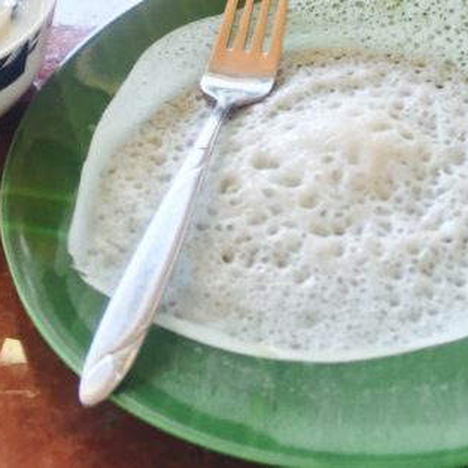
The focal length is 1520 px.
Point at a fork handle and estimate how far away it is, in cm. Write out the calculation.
Position in the image: (148, 273)
Edges: (88, 404), (222, 106)
Size in pixels = √((222 − 88)² + (404 − 106)²) = 327 px
True size ≈ 10.2 cm
Distance from the camera = focal length × true size ÷ size in pixels = 1520 × 10.2 ÷ 327 = 47.4 cm
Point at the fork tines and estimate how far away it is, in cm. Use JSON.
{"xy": [260, 30], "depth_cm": 57.6}
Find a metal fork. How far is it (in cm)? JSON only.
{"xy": [178, 201], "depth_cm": 50.4}
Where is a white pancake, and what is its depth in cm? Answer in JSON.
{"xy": [368, 169], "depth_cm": 51.5}
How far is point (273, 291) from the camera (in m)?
0.484
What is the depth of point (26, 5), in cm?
57.0
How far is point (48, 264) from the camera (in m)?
0.490
